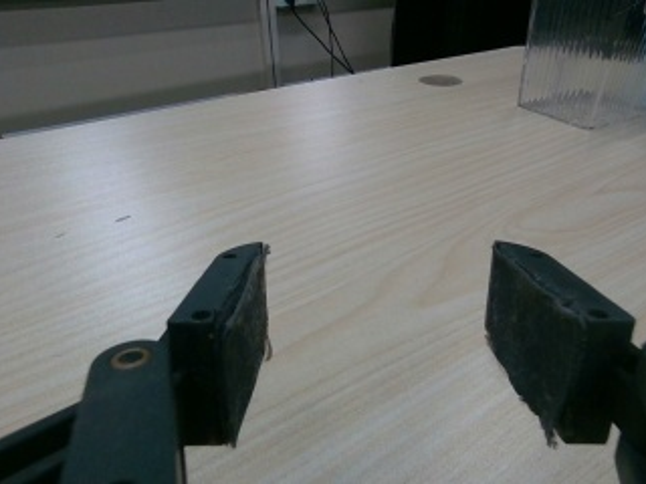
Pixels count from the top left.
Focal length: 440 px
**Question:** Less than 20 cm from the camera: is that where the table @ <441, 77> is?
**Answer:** nope

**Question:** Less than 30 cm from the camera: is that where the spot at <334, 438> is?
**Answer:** yep

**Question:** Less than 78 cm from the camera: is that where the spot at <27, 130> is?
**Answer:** nope

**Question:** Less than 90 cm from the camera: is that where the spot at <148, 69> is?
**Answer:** nope

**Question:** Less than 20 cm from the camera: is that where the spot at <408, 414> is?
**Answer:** yep

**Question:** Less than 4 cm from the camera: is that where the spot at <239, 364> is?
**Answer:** nope

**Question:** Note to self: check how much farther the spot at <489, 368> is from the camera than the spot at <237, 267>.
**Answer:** approx. 6.8 cm

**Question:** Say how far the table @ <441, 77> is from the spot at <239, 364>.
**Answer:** approx. 49.0 cm

